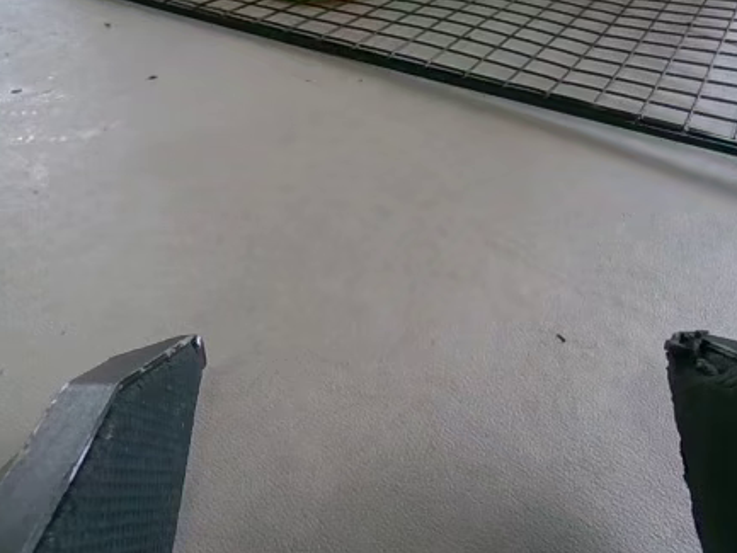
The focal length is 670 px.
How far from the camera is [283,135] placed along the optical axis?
194 millimetres

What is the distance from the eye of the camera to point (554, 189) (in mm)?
176

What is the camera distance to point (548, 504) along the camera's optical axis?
0.347 ft

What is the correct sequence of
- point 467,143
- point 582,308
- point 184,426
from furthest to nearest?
point 467,143
point 582,308
point 184,426

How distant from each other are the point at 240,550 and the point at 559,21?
23.4cm

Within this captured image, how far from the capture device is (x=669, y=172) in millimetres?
184

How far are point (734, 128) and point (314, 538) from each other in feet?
0.569

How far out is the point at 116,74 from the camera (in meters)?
0.222

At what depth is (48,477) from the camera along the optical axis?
6.2 cm

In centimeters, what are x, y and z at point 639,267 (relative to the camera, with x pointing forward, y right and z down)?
(15.2, 6.1, -0.2)

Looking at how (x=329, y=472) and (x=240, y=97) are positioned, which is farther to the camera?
(x=240, y=97)

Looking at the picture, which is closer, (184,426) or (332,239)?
(184,426)

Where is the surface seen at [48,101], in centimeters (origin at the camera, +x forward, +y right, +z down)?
(20.6, -9.8, -5.4)

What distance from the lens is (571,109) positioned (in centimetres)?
20.6

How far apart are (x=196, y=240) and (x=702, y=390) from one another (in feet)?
0.359

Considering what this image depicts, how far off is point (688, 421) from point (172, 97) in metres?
0.176

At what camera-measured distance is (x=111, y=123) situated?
196 millimetres

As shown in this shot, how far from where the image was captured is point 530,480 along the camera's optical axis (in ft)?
0.358

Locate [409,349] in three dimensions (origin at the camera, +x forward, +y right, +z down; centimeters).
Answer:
(13.1, 0.8, 1.4)

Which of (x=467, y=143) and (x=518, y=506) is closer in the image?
(x=518, y=506)

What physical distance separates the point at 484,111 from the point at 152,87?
0.105 metres

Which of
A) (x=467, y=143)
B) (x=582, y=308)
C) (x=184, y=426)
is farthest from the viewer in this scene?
(x=467, y=143)
